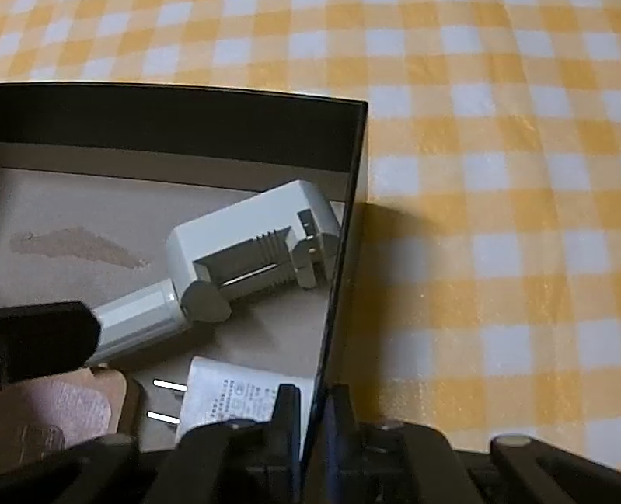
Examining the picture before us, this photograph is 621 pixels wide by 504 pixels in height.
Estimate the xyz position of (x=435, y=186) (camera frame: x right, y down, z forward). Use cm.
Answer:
(5.4, -2.8, 24.3)

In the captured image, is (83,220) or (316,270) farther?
(83,220)

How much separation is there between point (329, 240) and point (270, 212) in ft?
0.072

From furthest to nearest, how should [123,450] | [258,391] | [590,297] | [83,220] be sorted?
[83,220] > [590,297] > [258,391] > [123,450]

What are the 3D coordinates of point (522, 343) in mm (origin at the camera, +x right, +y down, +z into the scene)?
(82, 36, 213)

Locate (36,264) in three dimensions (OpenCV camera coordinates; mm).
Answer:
(-126, 6, 247)

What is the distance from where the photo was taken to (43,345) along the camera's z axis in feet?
0.387

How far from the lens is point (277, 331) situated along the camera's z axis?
0.224 m

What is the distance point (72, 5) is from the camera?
32.6 centimetres

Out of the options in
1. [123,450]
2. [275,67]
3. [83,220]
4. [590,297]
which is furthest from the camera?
[275,67]

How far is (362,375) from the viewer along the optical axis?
0.705ft

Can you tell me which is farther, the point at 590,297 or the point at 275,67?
the point at 275,67

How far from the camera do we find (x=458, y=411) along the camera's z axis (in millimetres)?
205

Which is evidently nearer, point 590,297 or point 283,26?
point 590,297

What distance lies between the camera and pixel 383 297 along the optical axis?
8.90 inches

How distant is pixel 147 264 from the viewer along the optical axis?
0.789 ft

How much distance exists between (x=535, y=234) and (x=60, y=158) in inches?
8.51

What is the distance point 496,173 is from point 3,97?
8.53 inches

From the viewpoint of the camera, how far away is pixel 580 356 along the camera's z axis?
0.208m

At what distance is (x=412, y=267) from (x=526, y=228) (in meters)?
0.052

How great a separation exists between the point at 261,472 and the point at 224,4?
283 mm

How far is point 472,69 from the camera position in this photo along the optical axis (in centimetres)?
26.7

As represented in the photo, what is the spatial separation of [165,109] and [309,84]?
0.087 meters
